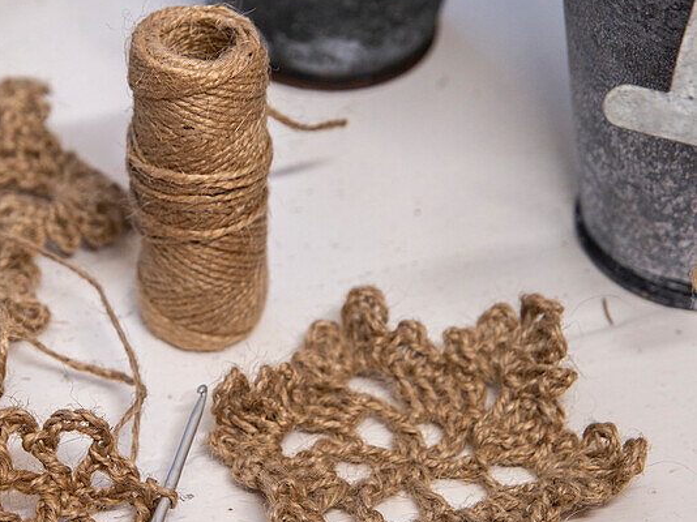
From the viewpoint of this photo, the cone of jute twine at <202, 172> is 56.9 cm away.
The crocheted doily at <422, 454> appears at a camera distance of 57.6 cm.
The camera sees the point at <238, 171> at a depth of 57.1 cm.
From the lens, the point at <614, 81> is about 59.4 cm away.
The point at <586, 517> is at a depth of 57.3 cm.
